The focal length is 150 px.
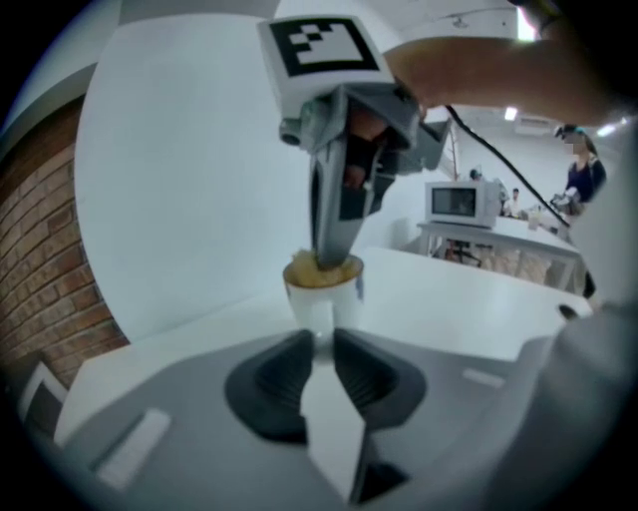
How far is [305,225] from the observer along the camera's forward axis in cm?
31.8

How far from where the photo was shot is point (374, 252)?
0.403 metres

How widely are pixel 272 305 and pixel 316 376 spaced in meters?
0.147

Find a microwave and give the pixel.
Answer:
[461, 203]

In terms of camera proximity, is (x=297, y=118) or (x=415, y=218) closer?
(x=297, y=118)

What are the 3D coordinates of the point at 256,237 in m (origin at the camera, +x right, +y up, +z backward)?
(-0.118, 0.032, -0.265)

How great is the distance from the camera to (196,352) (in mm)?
146

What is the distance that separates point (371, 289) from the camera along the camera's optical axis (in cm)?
24.5

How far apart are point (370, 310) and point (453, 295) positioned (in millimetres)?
141

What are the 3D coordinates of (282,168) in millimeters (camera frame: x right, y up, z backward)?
(-73, 167, -263)

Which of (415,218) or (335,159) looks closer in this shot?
(335,159)

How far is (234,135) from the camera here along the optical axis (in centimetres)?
19.8

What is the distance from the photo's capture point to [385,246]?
3.010 ft

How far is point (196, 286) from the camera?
213 millimetres

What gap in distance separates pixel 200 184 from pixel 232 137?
98 mm

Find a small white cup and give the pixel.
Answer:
(322, 291)

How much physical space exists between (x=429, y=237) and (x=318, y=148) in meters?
0.964

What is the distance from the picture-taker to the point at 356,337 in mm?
89
